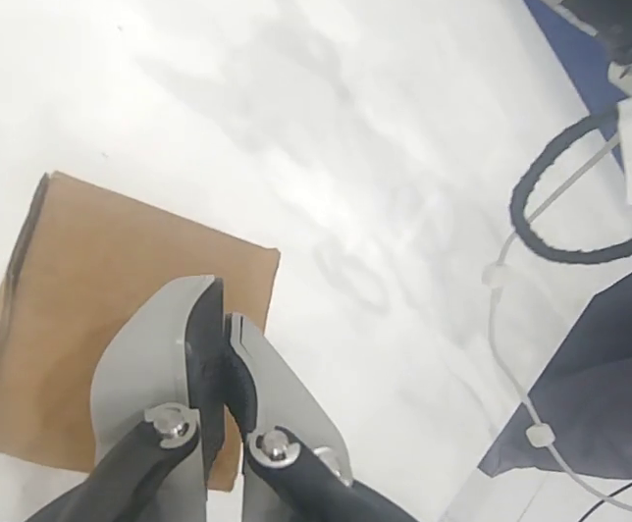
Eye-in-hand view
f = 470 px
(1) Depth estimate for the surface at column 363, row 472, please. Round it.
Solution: Approximately 26 cm.
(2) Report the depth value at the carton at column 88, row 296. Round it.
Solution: The carton at column 88, row 296 sits about 13 cm away.
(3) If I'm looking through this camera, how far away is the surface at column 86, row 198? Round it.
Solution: 13 cm.
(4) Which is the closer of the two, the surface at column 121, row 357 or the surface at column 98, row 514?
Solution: The surface at column 98, row 514, it seems.
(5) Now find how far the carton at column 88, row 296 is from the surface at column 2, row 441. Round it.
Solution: 5 cm or so.
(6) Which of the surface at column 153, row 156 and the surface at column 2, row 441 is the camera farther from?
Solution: The surface at column 153, row 156 is further away.
